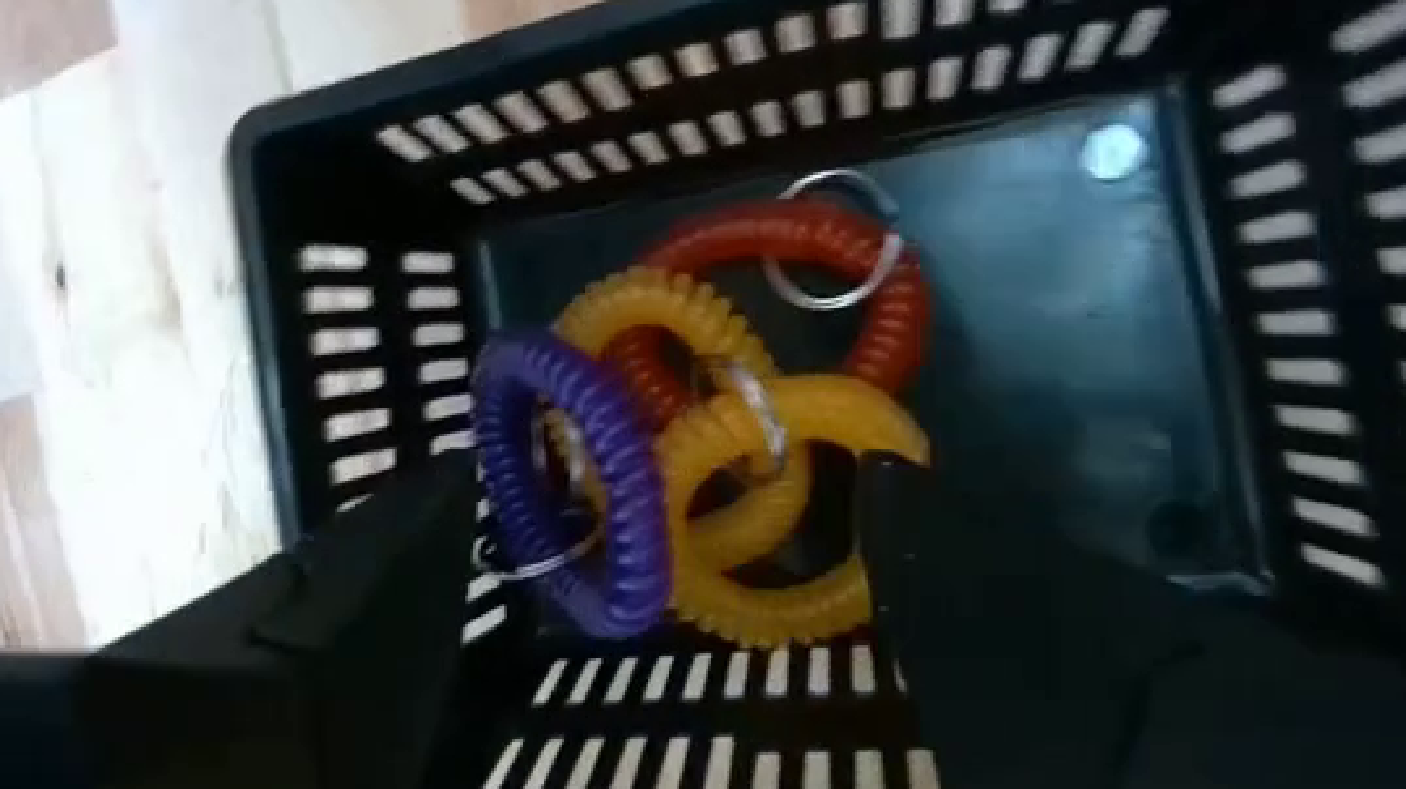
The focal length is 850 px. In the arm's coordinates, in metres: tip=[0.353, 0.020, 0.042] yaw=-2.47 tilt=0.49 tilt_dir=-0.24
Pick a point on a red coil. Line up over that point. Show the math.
Red coil: pixel (798, 231)
Spot straight below the gripper: (700, 461)
Gap right in the picture ≈ 0.013 m
Gap up in the picture ≈ 0.038 m
Picture right, in the arm's axes = (cos(yaw), sin(yaw)) = (cos(-2.47), sin(-2.47)) = (-0.783, -0.622)
Picture up, in the arm's axes = (-sin(yaw), cos(yaw)) = (0.622, -0.783)
Move = gap right · picture right + gap up · picture up = 0.013 · (-0.783, -0.622) + 0.038 · (0.622, -0.783) = (0.013, -0.038) m
Goal = tip + move = (0.353, 0.020) + (0.013, -0.038) = (0.366, -0.018) m
Length of the move = √(0.013² + (-0.038)²) = 0.040 m
Lined up already (within 0.02 m)? 0.040 ≥ 0.02, so no
